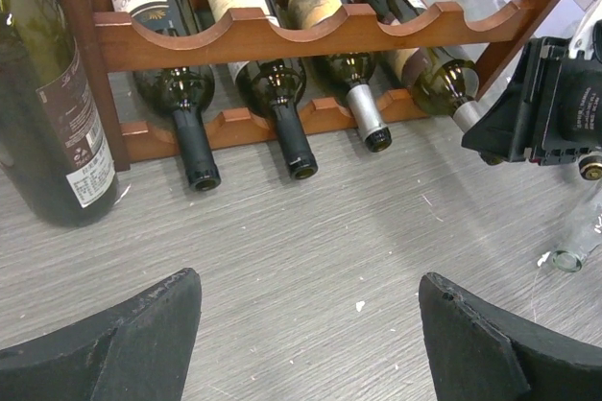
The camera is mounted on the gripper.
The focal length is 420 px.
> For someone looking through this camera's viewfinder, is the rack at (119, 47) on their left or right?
Left.
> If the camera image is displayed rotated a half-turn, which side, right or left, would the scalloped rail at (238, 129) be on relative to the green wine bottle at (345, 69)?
Right.
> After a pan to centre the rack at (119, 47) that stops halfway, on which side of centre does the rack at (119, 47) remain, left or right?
Left.
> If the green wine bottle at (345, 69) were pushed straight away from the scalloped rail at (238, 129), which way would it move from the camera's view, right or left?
Right.
